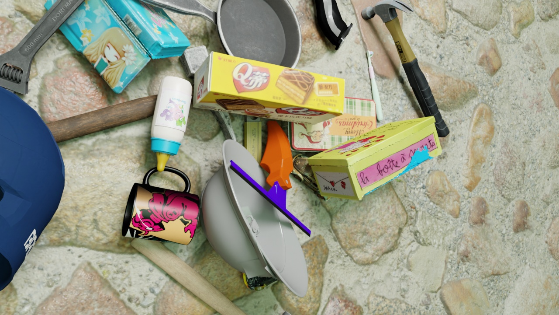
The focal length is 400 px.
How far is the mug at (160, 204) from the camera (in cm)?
63.1
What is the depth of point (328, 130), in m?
0.774
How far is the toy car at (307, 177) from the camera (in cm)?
77.6
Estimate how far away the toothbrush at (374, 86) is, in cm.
87.4
